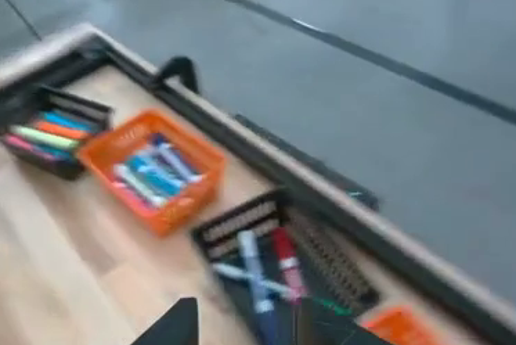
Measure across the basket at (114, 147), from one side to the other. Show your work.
Actual span ≈ 11.4 cm
Opposite edges: (120, 200), (189, 132)
Span in pixels = sqrt((189 - 120)^2 + (200 - 132)^2) = 97 px
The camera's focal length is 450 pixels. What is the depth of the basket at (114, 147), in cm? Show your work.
Depth = focal length * actual span / span in pixels = 450 * 11.4 / 97 = 52.9 cm
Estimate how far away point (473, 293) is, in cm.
40.4
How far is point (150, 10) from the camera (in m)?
2.662
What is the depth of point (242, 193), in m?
0.520
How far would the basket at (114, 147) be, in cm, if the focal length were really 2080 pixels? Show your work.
Depth = focal length * actual span / span in pixels = 2080 * 11.4 / 97 = 244.5 cm
